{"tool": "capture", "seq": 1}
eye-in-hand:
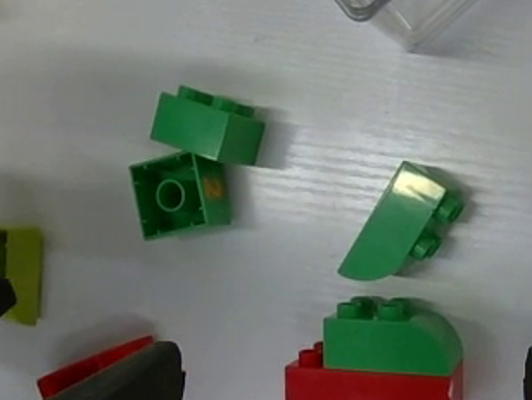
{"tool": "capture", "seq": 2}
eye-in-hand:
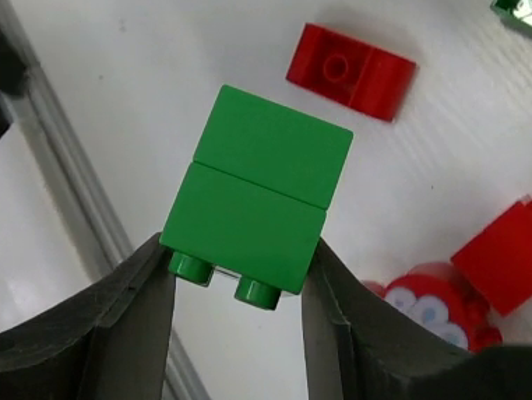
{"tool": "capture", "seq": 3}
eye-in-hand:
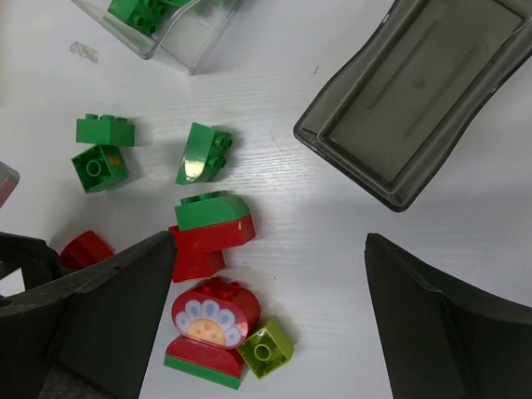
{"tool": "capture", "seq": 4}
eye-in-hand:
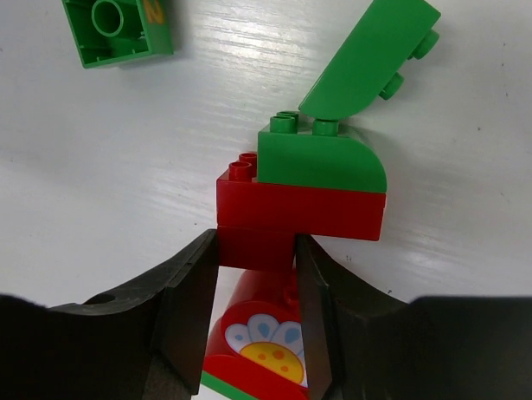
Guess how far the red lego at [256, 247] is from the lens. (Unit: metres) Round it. 0.14 m
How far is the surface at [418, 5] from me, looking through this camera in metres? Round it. 0.10 m
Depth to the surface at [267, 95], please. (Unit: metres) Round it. 0.15 m
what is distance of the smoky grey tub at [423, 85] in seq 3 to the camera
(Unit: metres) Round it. 0.25 m
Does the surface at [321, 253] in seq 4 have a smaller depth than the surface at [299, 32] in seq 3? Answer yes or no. Yes
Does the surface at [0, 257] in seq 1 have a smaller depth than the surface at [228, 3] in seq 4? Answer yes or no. No
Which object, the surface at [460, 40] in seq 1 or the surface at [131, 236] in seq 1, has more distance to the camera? The surface at [131, 236] in seq 1
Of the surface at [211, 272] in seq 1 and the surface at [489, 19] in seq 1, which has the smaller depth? The surface at [489, 19] in seq 1
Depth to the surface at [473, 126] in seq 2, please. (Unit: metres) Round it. 0.25 m
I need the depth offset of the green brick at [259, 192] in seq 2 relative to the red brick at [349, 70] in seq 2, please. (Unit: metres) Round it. -0.14 m
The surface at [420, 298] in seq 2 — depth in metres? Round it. 0.24 m
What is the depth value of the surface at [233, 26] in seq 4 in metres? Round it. 0.14 m
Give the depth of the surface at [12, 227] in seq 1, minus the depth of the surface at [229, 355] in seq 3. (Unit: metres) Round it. 0.05 m
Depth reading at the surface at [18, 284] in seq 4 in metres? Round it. 0.22 m
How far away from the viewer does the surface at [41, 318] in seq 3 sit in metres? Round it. 0.07 m
